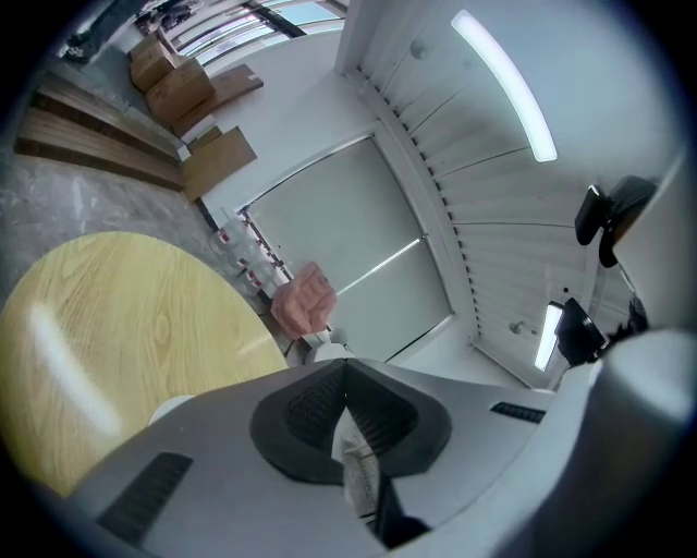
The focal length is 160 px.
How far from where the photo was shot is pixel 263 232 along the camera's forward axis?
1.891 m

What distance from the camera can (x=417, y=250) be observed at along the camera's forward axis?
2393 mm

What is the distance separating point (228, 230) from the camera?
1.478 m

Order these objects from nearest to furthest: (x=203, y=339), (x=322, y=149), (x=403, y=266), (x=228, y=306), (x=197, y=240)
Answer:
1. (x=203, y=339)
2. (x=228, y=306)
3. (x=197, y=240)
4. (x=322, y=149)
5. (x=403, y=266)

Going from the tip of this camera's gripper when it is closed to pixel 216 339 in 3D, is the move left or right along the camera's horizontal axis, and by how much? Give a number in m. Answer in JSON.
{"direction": "left", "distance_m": 0.262}

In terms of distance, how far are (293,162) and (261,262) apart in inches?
48.24

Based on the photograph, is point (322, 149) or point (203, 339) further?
point (322, 149)

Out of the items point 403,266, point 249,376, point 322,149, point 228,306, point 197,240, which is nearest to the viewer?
point 249,376

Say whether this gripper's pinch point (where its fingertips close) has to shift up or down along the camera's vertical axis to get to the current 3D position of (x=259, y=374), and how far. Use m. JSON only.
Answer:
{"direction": "down", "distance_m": 0.168}

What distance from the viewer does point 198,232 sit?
136.0 centimetres

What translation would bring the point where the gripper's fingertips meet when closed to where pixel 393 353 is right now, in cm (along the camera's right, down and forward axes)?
(85.7, 127.5, 260.9)

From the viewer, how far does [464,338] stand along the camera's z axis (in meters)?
2.816

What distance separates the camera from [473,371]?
241.5cm

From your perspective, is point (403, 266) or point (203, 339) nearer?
point (203, 339)

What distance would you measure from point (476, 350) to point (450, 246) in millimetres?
2262

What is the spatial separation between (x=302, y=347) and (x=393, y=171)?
2751 millimetres

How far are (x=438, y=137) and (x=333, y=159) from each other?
132.4cm

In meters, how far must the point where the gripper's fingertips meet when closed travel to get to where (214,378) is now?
0.274

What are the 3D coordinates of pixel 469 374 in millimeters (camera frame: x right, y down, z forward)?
(2361, 1804, 2413)

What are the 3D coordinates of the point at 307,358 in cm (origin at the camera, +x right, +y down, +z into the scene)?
(-46.2, 97.6, 189.4)

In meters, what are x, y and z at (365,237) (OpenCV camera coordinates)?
(0.276, -0.575, 2.190)

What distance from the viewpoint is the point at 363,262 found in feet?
7.406

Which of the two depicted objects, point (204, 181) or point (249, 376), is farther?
point (204, 181)

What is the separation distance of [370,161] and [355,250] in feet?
4.182

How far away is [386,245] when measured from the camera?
2.278 metres

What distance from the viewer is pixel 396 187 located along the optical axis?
84.15 inches

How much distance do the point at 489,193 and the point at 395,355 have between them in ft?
9.210
